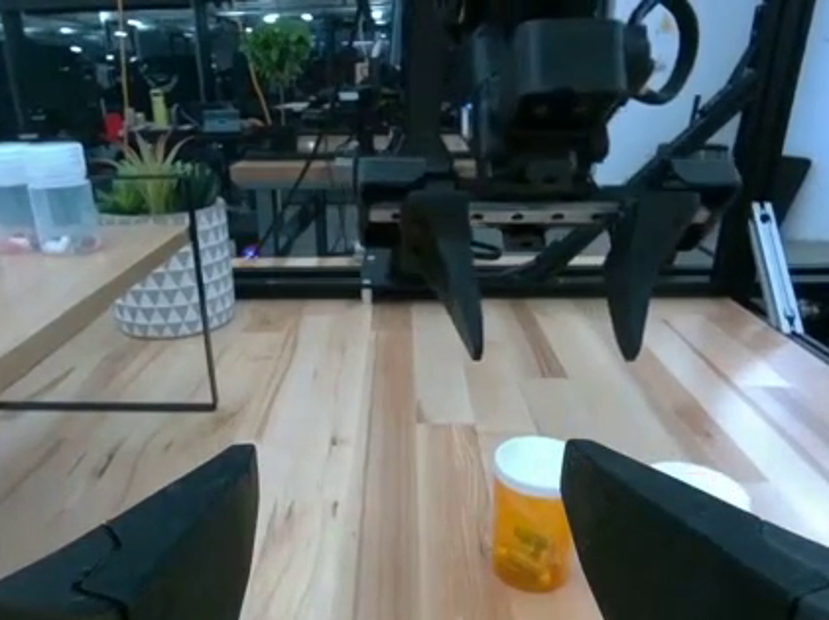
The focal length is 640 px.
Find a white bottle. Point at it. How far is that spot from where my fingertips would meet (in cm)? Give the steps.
Where the fingertips would meet: at (409, 473), depth ≈ 11.0 cm
White bottle: at (62, 197), depth ≈ 36.6 cm
Ahead = object depth - fingertip depth = 36.6 - 11.0 = 25.6 cm
Right of the fingertips ≈ -17.7 cm
Down from the fingertips ≈ -11.4 cm
Straight-line distance = √(ahead² + right² + down²) = √(25.6² + (-17.7)² + (-11.4)²) = 33.1 cm
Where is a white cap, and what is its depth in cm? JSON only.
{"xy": [526, 455], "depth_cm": 31.0}
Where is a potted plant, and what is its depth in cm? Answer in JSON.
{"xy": [172, 187], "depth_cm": 61.4}
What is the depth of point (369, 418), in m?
0.487
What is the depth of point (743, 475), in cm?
40.4
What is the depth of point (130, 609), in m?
0.060
